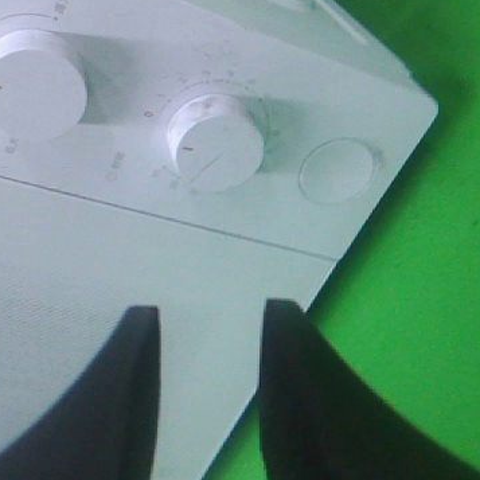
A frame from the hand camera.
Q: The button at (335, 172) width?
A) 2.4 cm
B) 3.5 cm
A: B
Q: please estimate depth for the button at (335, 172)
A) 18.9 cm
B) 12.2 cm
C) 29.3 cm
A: C
